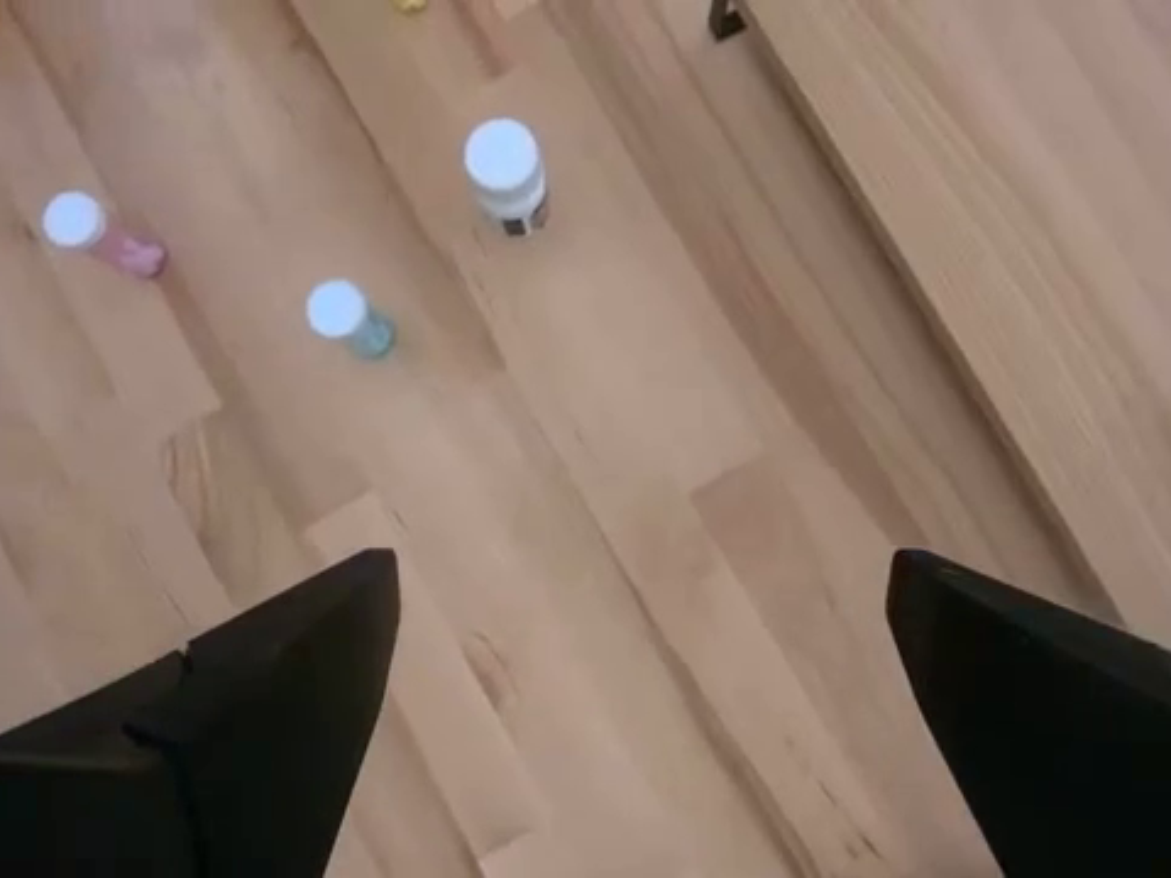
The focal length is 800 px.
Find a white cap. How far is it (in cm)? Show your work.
Position in the image: (77, 216)
Opposite edges: (45, 220), (106, 220)
Size in the image = 106 − 45 = 61 px
Actual size ≈ 2.8 cm
Distance from the camera = focal length × actual size ÷ size in the image = 800 × 2.8 ÷ 61 = 36.7 cm
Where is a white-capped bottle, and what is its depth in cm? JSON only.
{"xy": [343, 316], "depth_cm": 35.5}
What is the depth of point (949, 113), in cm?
37.1
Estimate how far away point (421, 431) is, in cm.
41.2
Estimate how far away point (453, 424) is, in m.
0.41
